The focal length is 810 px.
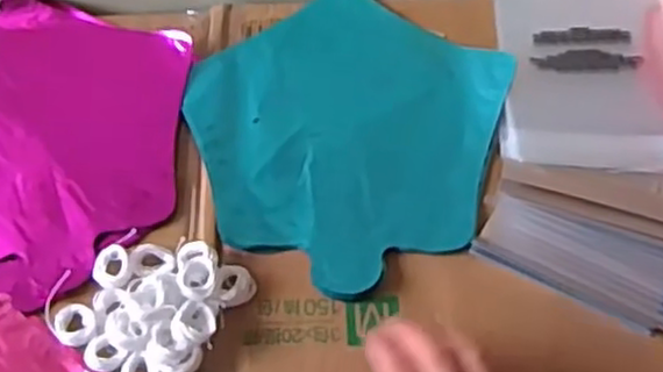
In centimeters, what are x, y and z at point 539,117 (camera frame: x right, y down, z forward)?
(14.3, -4.7, 58.0)

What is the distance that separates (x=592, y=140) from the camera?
22.55 inches

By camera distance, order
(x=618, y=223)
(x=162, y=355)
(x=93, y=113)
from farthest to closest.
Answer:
(x=93, y=113)
(x=618, y=223)
(x=162, y=355)

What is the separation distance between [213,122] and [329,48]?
0.11 meters

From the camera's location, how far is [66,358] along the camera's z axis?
484 millimetres

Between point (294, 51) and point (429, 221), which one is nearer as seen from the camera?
point (429, 221)

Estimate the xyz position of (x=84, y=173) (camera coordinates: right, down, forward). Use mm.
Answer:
(-175, -9, 562)

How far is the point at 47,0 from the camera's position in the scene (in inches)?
25.53

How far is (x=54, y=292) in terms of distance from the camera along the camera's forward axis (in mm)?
507

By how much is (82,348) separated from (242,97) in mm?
217

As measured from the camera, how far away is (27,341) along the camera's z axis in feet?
1.60

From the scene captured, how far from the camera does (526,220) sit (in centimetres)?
53.4

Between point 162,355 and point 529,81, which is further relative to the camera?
point 529,81

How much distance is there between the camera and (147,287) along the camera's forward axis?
0.49 meters

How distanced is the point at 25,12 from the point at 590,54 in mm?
438

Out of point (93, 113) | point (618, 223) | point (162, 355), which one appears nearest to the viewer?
point (162, 355)

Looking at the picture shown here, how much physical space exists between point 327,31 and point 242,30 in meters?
0.07

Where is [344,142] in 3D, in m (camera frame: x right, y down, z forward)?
(0.009, -0.031, 0.578)

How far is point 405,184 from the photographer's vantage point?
55.9 centimetres

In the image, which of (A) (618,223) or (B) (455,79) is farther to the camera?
(B) (455,79)

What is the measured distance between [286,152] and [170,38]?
0.443 feet

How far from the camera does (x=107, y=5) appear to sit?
66.6 centimetres

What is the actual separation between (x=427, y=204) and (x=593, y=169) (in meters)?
0.11
